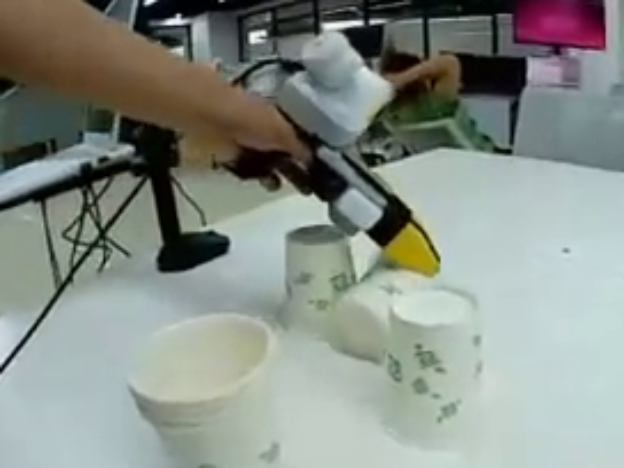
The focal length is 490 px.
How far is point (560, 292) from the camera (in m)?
0.47
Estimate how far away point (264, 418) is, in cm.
21.5
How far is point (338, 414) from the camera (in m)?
0.32
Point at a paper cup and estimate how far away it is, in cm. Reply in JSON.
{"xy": [437, 342], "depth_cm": 26.5}
